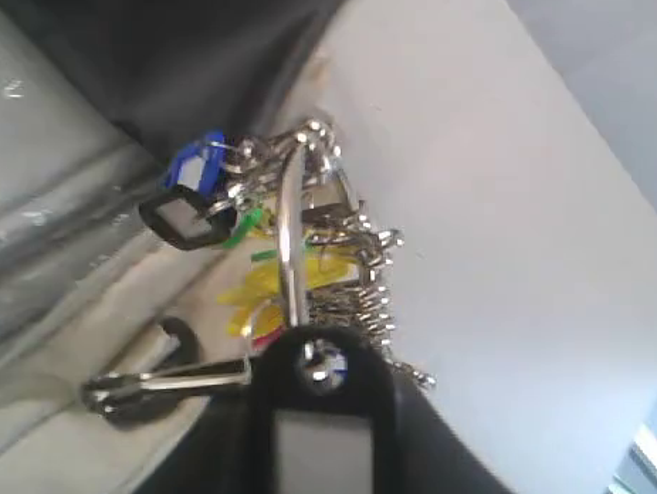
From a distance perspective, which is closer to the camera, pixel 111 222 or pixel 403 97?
pixel 111 222

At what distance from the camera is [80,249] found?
1.308 ft

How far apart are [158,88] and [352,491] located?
1.020 feet

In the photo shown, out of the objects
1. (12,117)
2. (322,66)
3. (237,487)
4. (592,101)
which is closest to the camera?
(237,487)

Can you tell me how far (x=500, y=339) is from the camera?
0.58 meters

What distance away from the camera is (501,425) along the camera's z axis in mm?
568

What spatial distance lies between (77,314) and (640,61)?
559 millimetres

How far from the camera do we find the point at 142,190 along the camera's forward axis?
422 mm

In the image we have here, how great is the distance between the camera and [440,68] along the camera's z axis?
59.5cm

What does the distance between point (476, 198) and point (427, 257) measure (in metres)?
0.07

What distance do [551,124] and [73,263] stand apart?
447mm

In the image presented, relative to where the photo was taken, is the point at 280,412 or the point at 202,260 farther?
the point at 202,260

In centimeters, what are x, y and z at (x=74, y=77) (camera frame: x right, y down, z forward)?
(-13.6, -9.1, 37.2)

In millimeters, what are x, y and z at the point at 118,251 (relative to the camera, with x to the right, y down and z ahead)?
(-120, 3, 399)

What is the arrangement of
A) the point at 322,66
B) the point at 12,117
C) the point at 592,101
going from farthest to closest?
the point at 592,101 → the point at 322,66 → the point at 12,117

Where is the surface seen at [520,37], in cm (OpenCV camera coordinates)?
(17.5, -19.1, 64.5)

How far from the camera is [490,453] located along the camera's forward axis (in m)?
0.56

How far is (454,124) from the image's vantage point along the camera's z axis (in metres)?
0.59

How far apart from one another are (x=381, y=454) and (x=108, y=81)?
33.3 cm

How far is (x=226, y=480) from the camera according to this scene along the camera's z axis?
81mm

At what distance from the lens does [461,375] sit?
1.827 feet

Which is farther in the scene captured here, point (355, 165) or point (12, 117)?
point (355, 165)
